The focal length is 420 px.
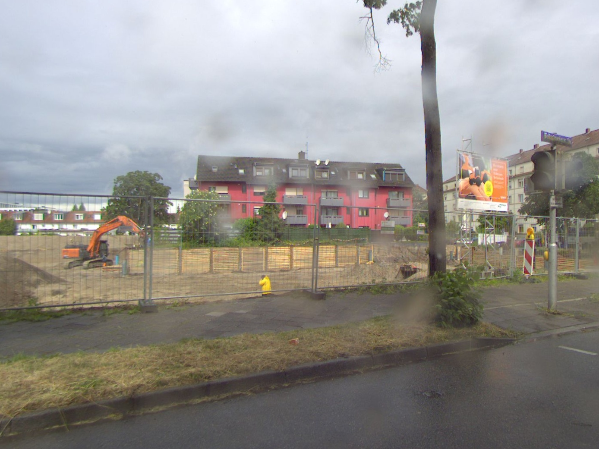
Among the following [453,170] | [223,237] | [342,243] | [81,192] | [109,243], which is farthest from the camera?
[109,243]

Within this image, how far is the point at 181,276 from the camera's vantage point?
35205 mm

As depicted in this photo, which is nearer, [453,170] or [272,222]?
[453,170]

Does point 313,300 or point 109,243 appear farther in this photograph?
point 109,243

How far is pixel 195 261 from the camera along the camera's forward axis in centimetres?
4269

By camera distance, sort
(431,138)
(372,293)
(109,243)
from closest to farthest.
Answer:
1. (431,138)
2. (372,293)
3. (109,243)

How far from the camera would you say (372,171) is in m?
69.7

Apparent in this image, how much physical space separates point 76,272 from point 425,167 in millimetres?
43723

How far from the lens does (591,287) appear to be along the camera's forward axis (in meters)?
10.8

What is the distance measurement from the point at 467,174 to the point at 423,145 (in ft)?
31.0

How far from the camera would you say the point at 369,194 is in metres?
66.5

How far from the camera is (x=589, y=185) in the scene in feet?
134

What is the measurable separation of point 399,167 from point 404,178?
189 centimetres

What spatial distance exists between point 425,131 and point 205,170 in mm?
58197

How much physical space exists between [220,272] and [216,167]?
2728 centimetres

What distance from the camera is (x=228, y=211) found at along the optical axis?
62.4m

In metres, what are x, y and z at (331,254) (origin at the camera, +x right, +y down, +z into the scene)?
(3.82, 3.42, 50.11)

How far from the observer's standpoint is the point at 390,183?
68.3 meters

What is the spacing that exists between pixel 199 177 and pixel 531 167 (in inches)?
2207

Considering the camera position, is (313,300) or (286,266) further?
(286,266)

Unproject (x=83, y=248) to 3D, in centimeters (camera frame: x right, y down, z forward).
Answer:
(-2539, 269, 5127)

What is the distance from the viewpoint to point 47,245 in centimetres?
7212

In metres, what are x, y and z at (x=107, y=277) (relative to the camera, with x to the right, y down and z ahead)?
(-15.49, 4.13, 35.01)
